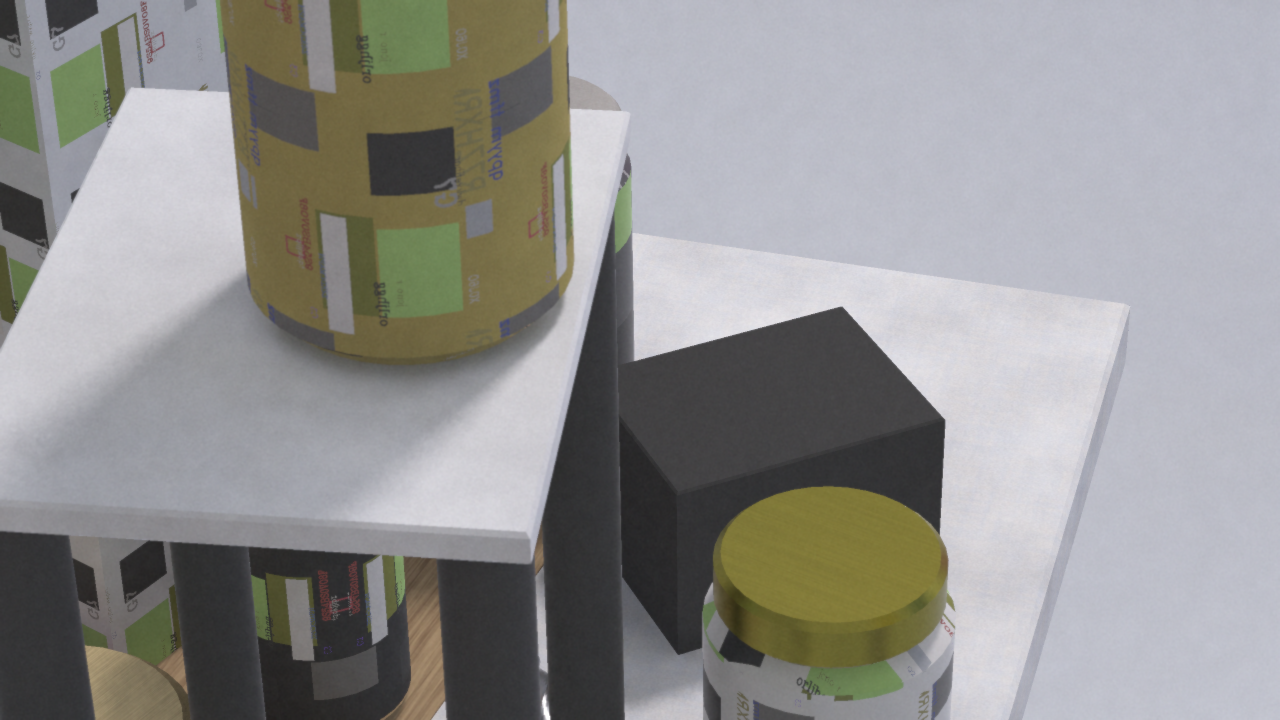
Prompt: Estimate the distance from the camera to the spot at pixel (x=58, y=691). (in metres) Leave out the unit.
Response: 0.680

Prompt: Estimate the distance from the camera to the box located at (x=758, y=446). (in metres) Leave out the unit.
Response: 0.994

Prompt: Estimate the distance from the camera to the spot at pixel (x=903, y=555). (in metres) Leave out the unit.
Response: 0.829

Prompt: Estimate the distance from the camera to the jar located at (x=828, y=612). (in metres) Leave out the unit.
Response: 0.811

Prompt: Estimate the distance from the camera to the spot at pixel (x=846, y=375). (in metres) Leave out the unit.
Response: 1.024

